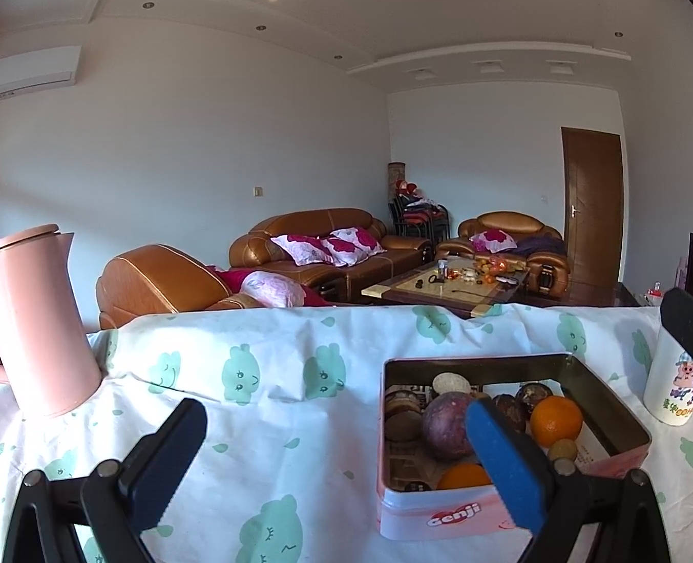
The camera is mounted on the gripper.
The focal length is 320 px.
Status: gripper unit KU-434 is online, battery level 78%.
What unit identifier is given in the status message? The identifier is KU-434.
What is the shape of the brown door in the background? The door is a tall rectangle.
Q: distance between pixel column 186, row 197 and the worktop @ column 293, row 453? 249.3 cm.
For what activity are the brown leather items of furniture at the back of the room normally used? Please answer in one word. Sitting
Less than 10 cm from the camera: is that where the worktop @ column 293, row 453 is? No.
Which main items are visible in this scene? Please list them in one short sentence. The scene contains a pink jug, a tin of fruit, a white cup, a patterned tablecloth, brown sofas, cushions, a coffee table, a door and an air conditioner.
